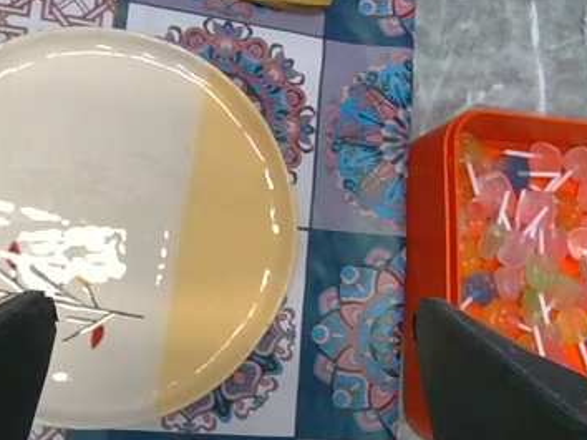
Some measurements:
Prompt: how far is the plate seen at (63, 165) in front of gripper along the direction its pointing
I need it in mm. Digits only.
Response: 161

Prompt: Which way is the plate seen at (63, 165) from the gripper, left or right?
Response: left

